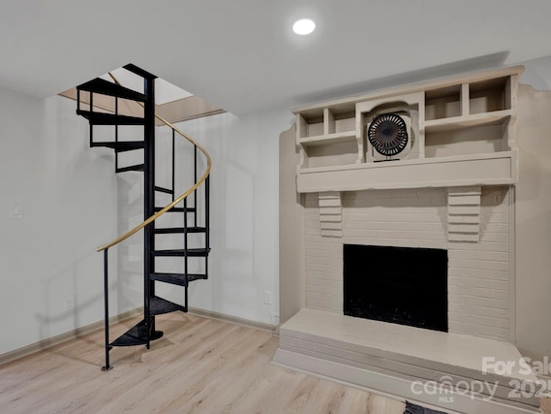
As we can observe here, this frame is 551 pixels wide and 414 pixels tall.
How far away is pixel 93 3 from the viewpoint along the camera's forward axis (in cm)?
144

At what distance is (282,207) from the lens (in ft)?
9.37

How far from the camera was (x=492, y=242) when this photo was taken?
7.01 ft

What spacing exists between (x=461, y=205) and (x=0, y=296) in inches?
143

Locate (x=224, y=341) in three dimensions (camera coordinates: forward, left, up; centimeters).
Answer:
(274, 48, -127)

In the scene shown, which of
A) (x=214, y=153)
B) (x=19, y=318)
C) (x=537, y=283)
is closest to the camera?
(x=537, y=283)

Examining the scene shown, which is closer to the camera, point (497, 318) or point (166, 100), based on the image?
point (497, 318)

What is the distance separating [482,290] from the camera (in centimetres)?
215

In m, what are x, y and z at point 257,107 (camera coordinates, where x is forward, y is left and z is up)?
(2.91, 0.18, 1.00)

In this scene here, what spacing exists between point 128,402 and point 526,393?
93.5 inches

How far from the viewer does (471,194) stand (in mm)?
2100

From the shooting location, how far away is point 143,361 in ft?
7.80

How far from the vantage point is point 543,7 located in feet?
5.02

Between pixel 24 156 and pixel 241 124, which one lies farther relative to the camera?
pixel 241 124

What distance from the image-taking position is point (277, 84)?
242 cm

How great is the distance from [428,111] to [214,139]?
2.17 metres

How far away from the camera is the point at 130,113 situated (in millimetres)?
3314

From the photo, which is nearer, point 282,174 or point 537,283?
point 537,283

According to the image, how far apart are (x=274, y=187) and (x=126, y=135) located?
182 cm

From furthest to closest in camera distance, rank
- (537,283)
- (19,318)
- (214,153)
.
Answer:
(214,153) → (19,318) → (537,283)

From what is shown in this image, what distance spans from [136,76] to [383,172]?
3068 mm

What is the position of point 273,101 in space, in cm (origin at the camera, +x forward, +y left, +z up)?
(277, 2, 100)

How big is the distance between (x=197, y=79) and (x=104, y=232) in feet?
6.31
